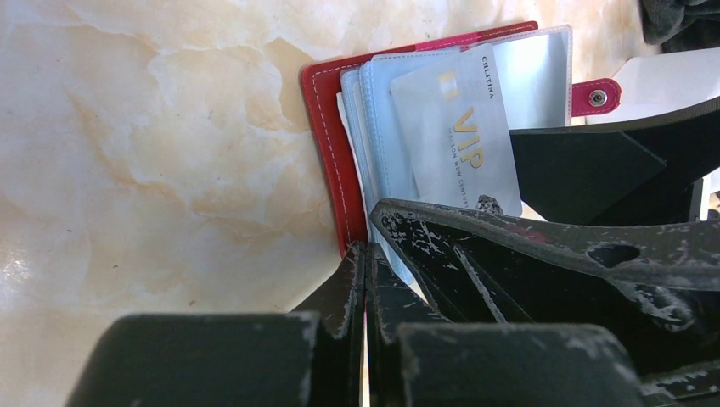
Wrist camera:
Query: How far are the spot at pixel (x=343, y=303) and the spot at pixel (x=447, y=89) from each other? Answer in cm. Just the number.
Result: 10.2
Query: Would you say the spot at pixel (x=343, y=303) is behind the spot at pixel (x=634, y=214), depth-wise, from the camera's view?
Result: no
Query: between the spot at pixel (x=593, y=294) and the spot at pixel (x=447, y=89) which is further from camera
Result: spot at pixel (x=447, y=89)
